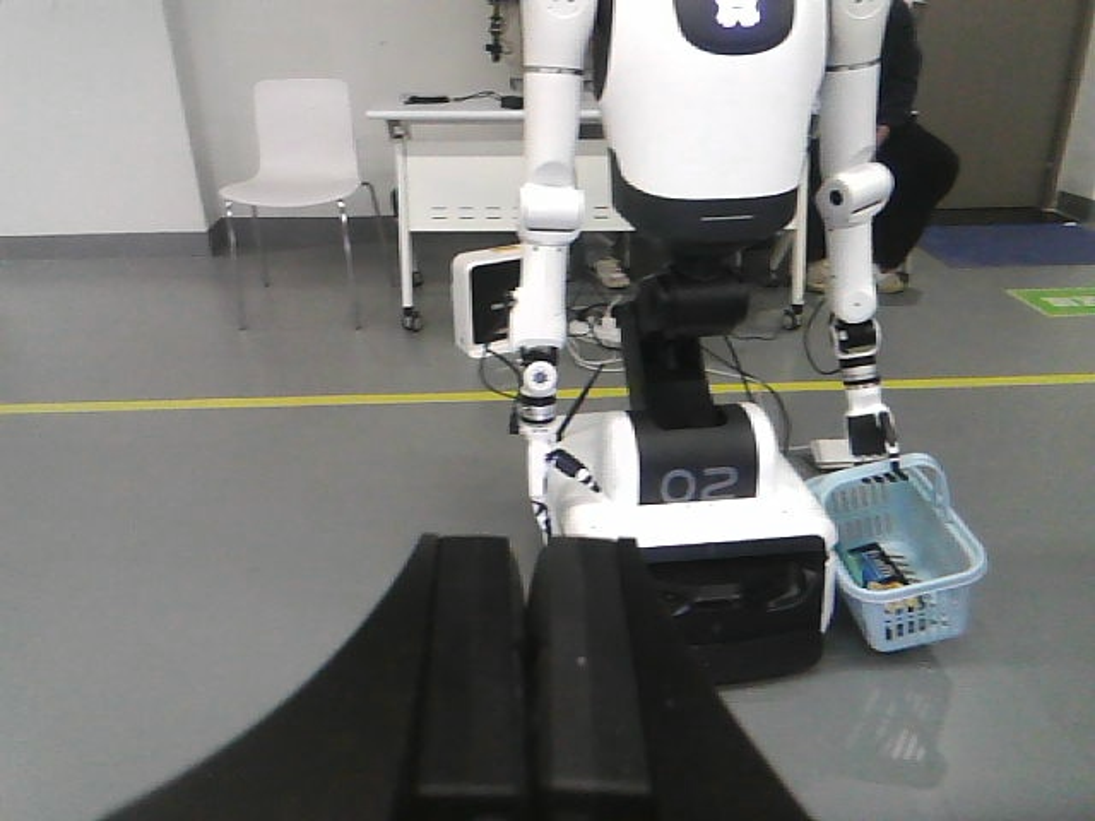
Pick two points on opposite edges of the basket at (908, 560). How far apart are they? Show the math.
Real size ≈ 31.9 cm
Endpoints: (879, 462), (933, 642)
Apparent size = √((933 − 879)² + (642 − 462)²) = 188 px
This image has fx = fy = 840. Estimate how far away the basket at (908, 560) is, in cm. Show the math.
Distance = focal length × real size ÷ apparent size = 840 × 31.9 ÷ 188 = 142.5 cm
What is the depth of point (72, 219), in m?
3.663
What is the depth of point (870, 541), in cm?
161.1
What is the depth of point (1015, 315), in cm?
308.3
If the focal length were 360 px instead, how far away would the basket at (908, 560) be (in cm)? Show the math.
Distance = focal length × real size ÷ apparent size = 360 × 31.9 ÷ 188 = 61.1 cm
